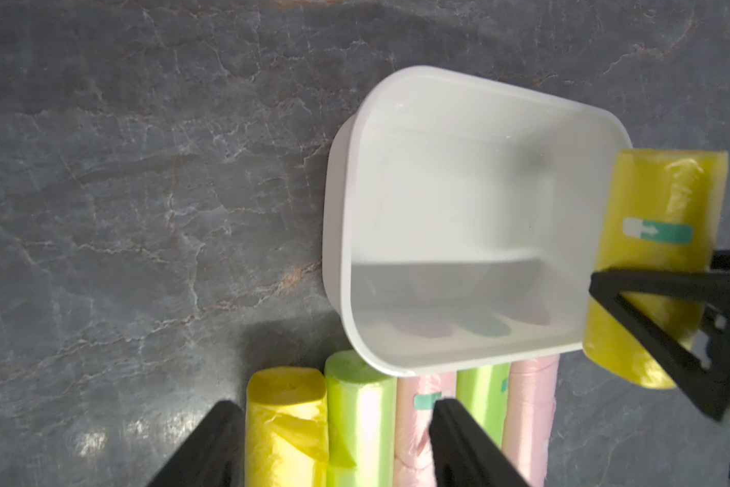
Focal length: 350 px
<question>In a list sorted by decreasing x-coordinate, would an object exactly at the image centre come before or after the yellow roll @ (x=667, y=186)?</question>
<answer>after</answer>
<question>Making a two-panel strip of the yellow roll @ (x=667, y=186) and the pink roll @ (x=530, y=411) arranged as they are in the photo, which panel goes on the right, the yellow roll @ (x=667, y=186) or the pink roll @ (x=530, y=411)?</question>
<answer>the yellow roll</answer>
<question>Laying a cloth over one half of the frame, left or right, which half leaves the pink roll @ (x=530, y=411) covered?</question>
<answer>right</answer>
<question>Would the yellow roll @ (x=667, y=186) need a longer hook than the pink roll @ (x=530, y=411) to pull it in to the camera?</question>
<answer>no</answer>
